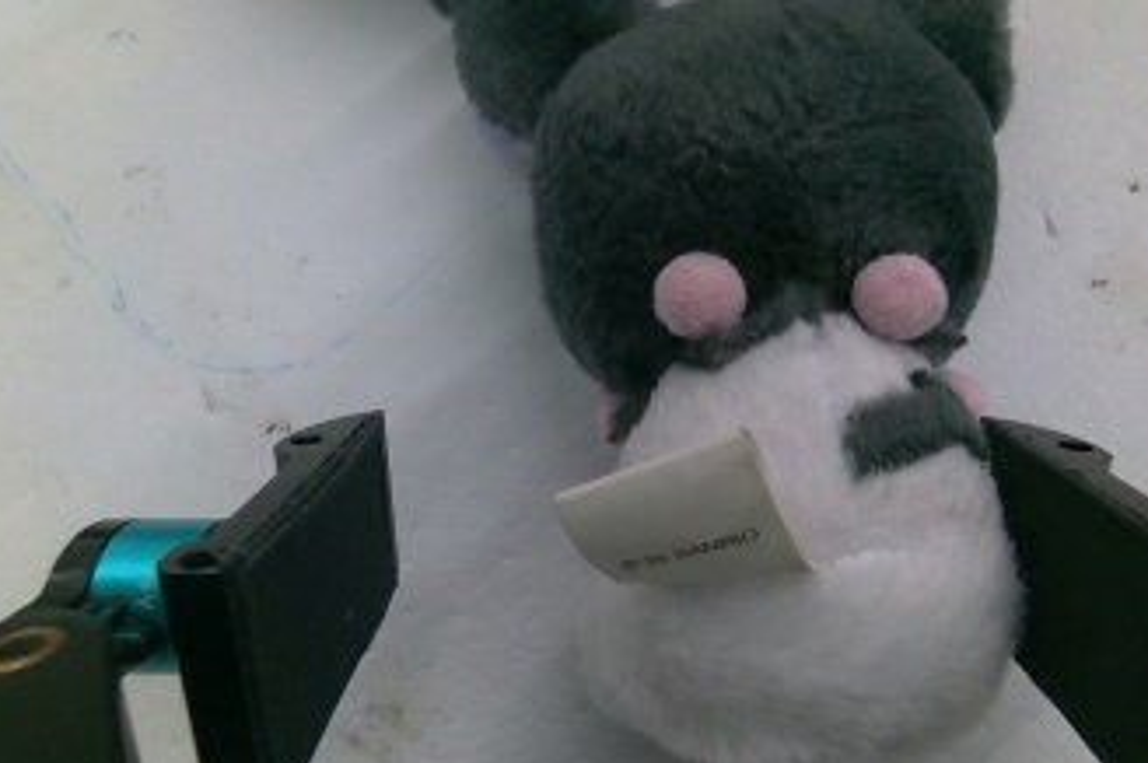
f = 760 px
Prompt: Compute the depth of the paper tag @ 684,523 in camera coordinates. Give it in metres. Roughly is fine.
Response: About 0.07 metres from the camera.

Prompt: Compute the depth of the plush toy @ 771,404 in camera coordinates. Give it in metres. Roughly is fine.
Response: About 0.08 metres from the camera.

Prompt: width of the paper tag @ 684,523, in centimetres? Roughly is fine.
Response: Roughly 2 centimetres.

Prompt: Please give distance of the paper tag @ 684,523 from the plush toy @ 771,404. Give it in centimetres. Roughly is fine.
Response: Straight line: 2 centimetres.

